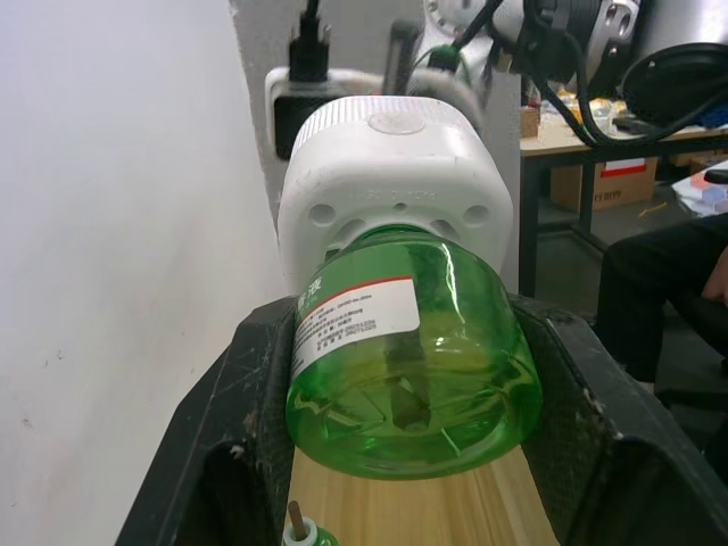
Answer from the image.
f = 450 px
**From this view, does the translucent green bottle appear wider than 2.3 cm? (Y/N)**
Y

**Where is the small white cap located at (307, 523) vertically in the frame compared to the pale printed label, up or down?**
Down

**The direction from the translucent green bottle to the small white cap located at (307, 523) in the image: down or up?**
Down

